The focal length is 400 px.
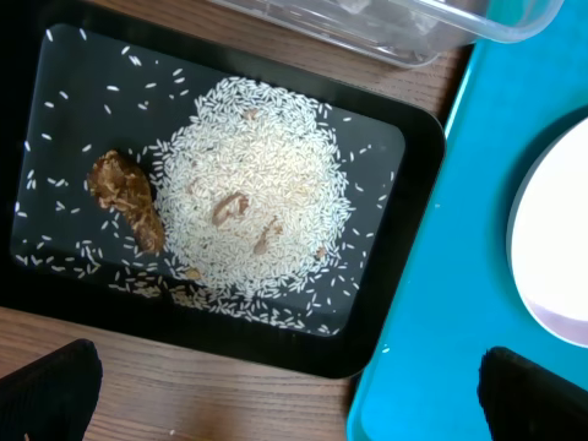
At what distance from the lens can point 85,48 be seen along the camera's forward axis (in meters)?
0.248

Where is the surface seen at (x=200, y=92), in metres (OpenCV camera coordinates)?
(-0.061, -0.083, 0.259)

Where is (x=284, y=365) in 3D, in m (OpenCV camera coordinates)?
(-0.006, 0.101, 0.277)

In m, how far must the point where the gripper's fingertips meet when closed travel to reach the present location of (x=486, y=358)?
0.048

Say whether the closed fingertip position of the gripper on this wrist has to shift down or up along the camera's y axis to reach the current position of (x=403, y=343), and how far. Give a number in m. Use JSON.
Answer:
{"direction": "down", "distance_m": 0.062}

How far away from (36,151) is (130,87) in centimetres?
7.5

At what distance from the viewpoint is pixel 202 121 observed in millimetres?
262

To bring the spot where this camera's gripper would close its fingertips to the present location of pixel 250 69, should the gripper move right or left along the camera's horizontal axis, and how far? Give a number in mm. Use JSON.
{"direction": "left", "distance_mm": 25}

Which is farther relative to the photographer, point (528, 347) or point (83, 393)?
point (528, 347)

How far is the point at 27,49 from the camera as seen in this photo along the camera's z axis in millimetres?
238

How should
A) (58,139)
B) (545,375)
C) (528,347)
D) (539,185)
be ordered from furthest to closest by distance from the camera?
1. (528,347)
2. (539,185)
3. (58,139)
4. (545,375)

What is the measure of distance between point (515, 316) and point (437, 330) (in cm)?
6.3

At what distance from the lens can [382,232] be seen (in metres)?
0.289

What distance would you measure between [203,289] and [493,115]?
24.0cm

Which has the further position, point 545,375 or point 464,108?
point 464,108

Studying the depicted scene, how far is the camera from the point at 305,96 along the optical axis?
0.264m

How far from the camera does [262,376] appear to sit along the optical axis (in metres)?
0.311

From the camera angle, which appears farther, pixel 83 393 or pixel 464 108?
pixel 464 108

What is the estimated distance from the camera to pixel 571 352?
32.5 cm

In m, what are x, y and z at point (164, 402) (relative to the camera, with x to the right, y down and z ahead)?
(-0.101, 0.142, 0.309)

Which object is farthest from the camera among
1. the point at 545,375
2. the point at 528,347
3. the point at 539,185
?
the point at 528,347

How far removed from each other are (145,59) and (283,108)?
9.3 cm

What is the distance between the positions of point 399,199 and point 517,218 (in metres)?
0.088

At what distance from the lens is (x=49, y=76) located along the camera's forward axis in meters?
0.249

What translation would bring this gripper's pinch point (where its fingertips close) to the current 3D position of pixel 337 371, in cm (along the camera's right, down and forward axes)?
(3.2, 7.2, 18.4)

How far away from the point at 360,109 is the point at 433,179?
2.62 inches

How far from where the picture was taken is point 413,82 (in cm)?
27.3
